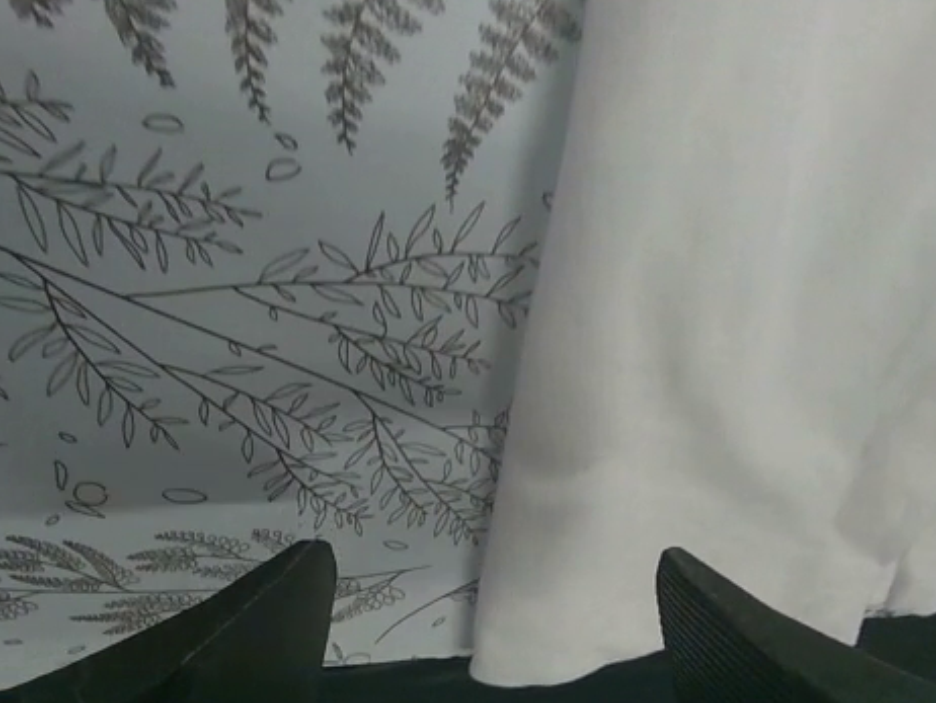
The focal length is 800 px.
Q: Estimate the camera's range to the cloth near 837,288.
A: From the lens, the cloth near 837,288 is about 6.4 in away.
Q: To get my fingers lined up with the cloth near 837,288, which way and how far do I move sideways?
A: In the left-right direction, the cloth near 837,288 is displaced from the claw by 2.8 in right.
